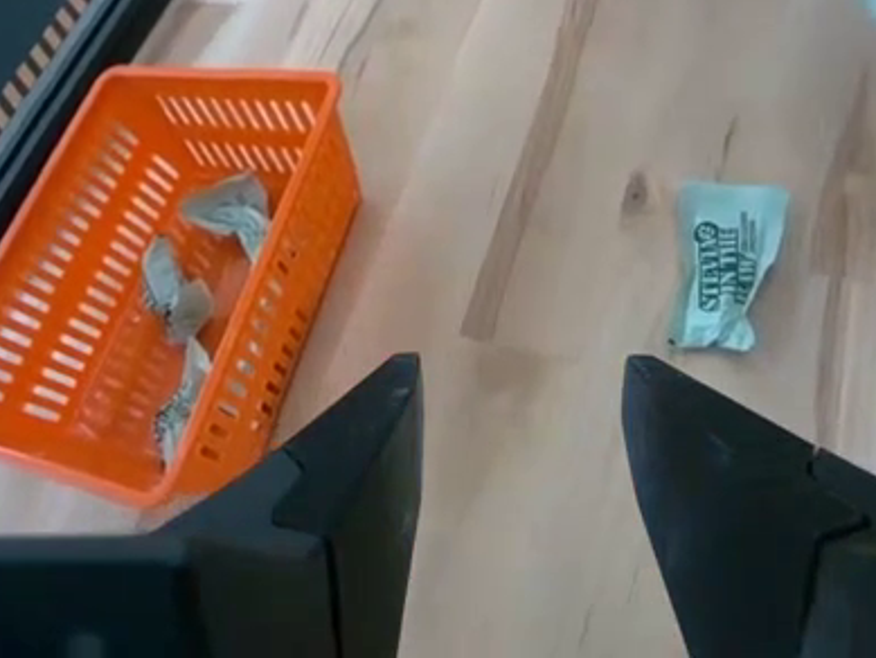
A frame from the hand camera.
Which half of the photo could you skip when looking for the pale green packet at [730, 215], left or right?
left
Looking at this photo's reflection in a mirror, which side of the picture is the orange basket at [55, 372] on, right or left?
right
